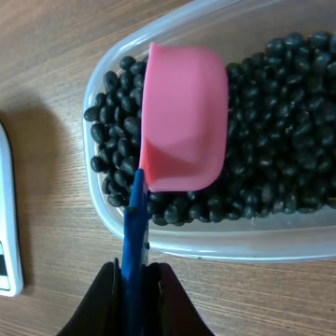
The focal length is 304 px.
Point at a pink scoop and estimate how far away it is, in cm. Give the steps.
Location: (184, 117)
Edge pixels: (181, 191), (188, 46)
Apparent size = sqrt((188 - 181)**2 + (191 - 46)**2) = 145 px
Real size ~ 6.5 cm
Depth = focal length * real size / apparent size = 304 * 6.5 / 145 = 13.6 cm
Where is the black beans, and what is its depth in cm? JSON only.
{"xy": [310, 121], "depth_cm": 15.5}
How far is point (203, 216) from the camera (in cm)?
15.8
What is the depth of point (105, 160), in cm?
16.9
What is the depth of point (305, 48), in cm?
14.9
